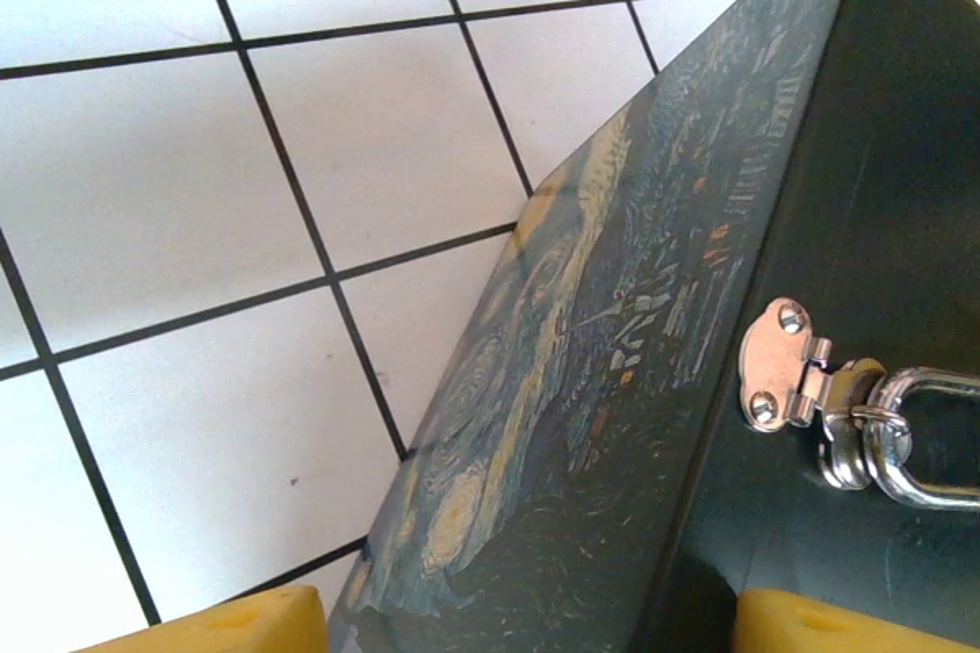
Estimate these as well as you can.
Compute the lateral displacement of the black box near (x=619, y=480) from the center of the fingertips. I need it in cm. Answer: right 1.6 centimetres
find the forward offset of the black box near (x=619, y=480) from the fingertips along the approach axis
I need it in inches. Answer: 0.9 inches
